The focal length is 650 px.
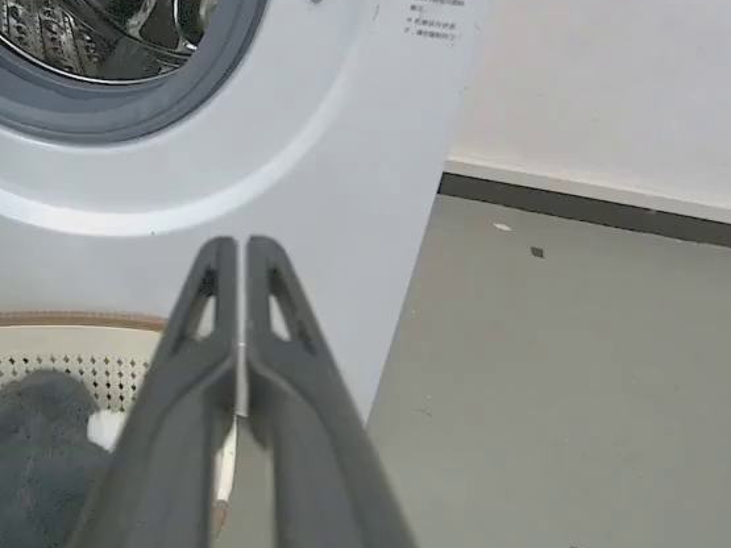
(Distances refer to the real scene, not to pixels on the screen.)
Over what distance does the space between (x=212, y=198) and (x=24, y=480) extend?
257mm

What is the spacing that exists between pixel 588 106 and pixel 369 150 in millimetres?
605

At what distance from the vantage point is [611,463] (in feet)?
2.457

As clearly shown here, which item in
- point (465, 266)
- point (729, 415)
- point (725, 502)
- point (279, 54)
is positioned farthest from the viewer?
point (465, 266)

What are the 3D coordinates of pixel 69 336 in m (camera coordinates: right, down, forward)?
(-0.271, 0.060, 0.562)

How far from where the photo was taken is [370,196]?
46.4cm

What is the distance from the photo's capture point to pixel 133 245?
0.518m

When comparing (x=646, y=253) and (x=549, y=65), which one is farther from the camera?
(x=646, y=253)

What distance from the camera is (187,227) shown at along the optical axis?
49.8 cm

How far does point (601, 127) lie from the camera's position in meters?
0.961

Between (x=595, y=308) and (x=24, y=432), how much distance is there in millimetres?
721

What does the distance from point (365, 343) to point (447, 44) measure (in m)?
0.265

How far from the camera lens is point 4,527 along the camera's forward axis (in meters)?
0.431

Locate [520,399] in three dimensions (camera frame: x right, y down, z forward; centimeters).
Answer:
(17.0, 14.0, 78.9)

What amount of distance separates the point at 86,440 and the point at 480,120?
2.302 feet

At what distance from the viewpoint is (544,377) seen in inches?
32.30

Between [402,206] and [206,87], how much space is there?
16.2 cm

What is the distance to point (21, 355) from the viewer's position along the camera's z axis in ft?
1.840

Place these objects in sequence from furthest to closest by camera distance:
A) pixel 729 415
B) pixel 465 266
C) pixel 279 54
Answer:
pixel 465 266 → pixel 729 415 → pixel 279 54

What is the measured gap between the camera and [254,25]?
411 millimetres

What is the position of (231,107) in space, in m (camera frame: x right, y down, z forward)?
(-0.095, -0.119, 0.448)

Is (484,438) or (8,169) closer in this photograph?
(8,169)

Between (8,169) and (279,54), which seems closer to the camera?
(279,54)
